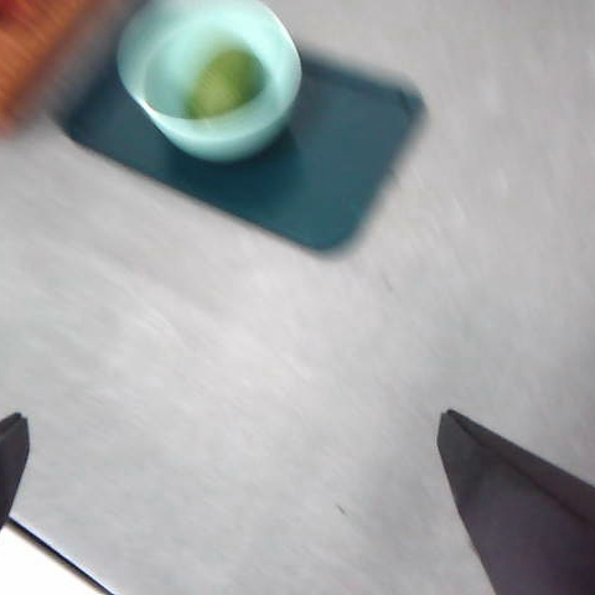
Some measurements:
> If the two vertical halves of the frame changed places, would the part of the teal bowl located at x=171, y=37 be found to the left of the centre line?
no
> After spinning the image half a turn, is the teal bowl located at x=171, y=37 on the left-hand side?
no
